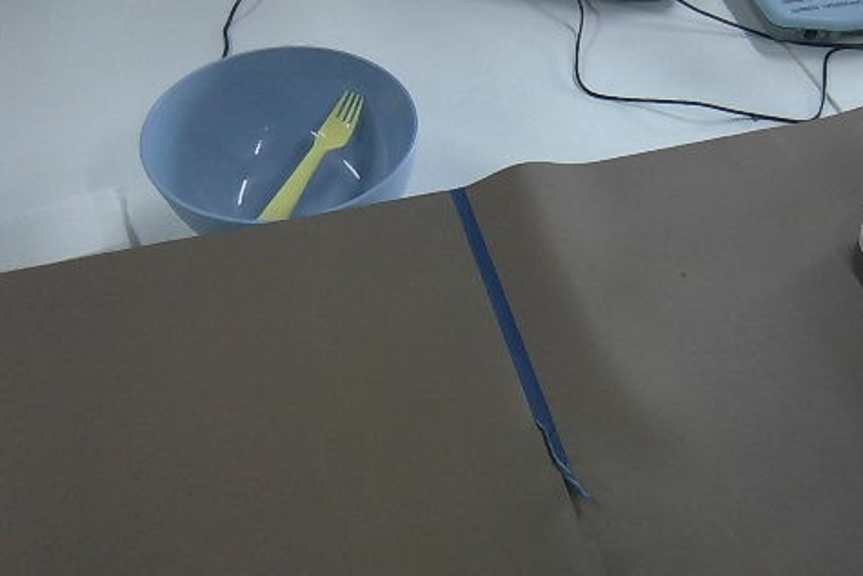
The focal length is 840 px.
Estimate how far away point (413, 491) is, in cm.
44.3
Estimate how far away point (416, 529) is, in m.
0.430
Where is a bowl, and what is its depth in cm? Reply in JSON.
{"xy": [233, 126], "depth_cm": 64.9}
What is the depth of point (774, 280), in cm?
54.0
